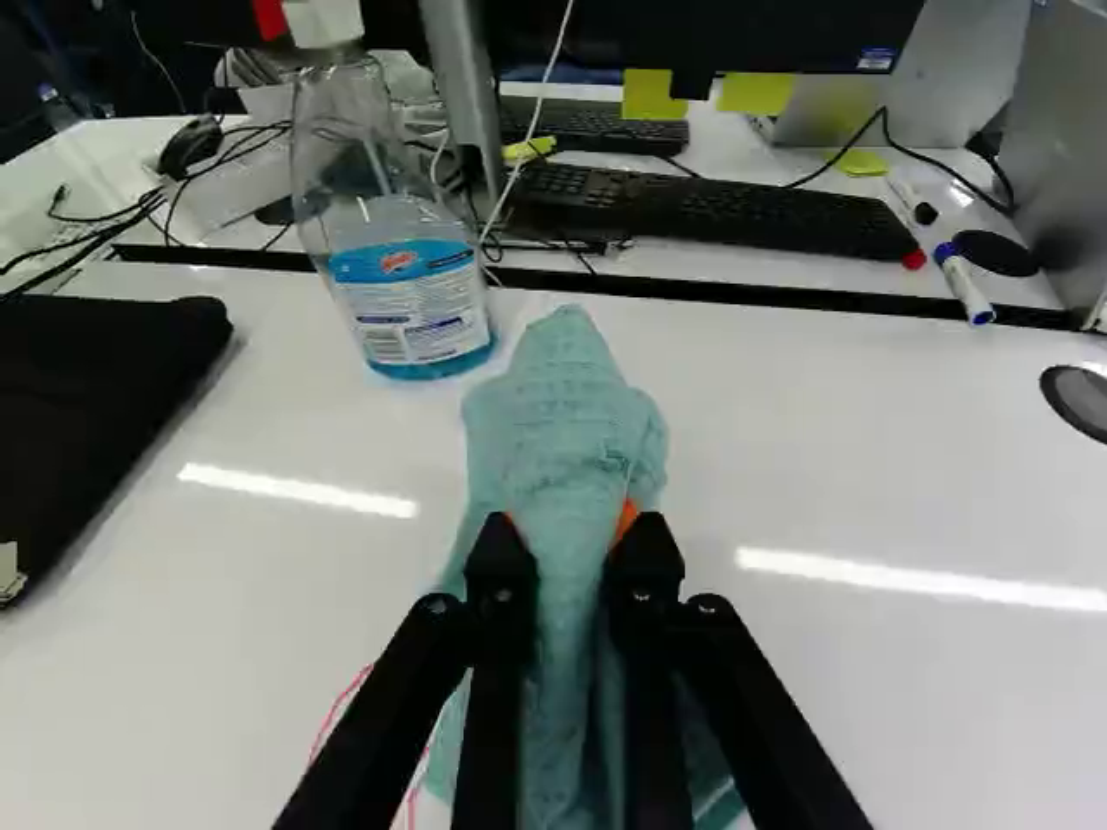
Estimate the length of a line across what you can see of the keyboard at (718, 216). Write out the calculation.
Actual span ≈ 42.9 cm
Opposite edges: (512, 195), (912, 236)
Span in the image = sqrt((912 - 512)^2 + (236 - 195)^2) = 402 px
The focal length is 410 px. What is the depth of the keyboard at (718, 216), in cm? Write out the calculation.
Distance = focal length * actual span / span in the image = 410 * 42.9 / 402 = 43.8 cm
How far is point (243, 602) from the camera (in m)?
0.247
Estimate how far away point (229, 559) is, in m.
0.262
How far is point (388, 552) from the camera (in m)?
0.265
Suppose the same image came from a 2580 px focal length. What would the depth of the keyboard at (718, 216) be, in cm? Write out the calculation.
Distance = focal length * actual span / span in the image = 2580 * 42.9 / 402 = 275.3 cm
